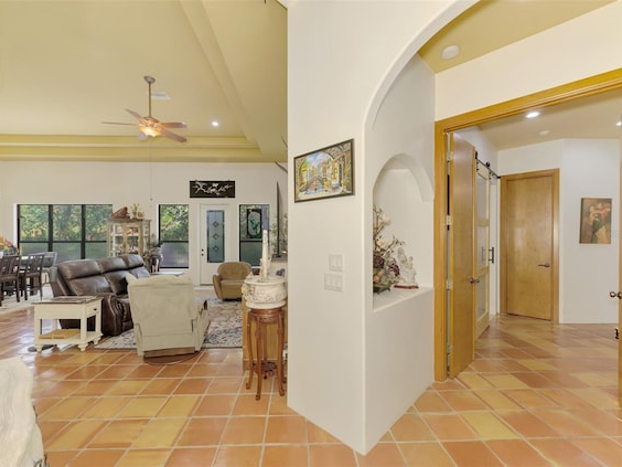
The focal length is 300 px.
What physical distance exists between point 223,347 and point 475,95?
375cm

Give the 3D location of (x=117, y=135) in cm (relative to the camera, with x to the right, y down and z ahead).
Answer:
(-460, -232, 690)

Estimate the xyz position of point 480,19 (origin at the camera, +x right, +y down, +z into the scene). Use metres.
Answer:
(1.21, -1.55, 2.23)

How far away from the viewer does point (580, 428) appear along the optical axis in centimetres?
223

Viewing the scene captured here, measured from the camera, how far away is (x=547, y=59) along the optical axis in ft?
7.69

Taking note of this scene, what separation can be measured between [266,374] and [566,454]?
223cm

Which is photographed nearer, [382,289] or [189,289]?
[382,289]

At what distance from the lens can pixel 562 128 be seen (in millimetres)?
4301

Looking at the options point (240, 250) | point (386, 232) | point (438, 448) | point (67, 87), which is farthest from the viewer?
point (240, 250)

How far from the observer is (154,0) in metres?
2.78

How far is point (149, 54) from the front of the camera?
3.67 meters

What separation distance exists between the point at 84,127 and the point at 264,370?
6.78 metres

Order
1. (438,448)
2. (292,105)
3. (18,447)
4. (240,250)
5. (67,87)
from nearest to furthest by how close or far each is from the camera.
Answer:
1. (18,447)
2. (438,448)
3. (292,105)
4. (67,87)
5. (240,250)

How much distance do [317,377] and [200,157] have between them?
6.55m

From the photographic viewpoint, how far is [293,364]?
2.34m

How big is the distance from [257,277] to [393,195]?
59.2 inches

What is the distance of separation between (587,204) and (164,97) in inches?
268

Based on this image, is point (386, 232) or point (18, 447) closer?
point (18, 447)

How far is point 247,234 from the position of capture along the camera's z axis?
8.04m

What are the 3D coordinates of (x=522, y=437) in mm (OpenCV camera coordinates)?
(1437, 1396, 2127)

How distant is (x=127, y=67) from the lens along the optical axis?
398 centimetres

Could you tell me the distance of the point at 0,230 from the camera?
7.34 m
